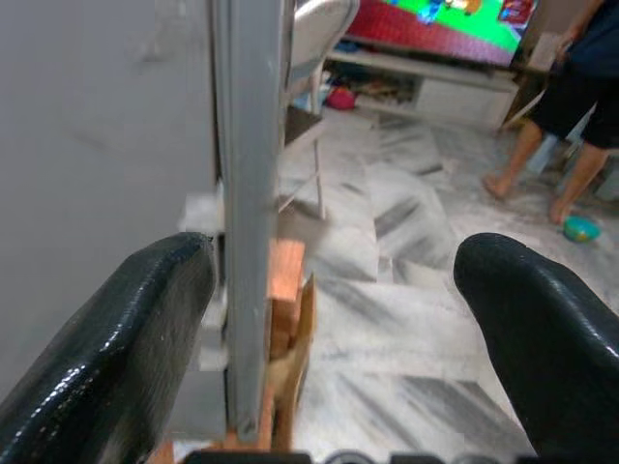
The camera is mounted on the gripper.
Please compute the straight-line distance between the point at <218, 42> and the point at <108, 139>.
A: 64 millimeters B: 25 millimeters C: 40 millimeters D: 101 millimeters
D
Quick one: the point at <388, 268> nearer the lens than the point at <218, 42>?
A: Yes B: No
B
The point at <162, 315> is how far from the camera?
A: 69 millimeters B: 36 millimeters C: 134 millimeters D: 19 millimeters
A
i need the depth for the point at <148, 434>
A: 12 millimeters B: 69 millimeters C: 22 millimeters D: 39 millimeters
B
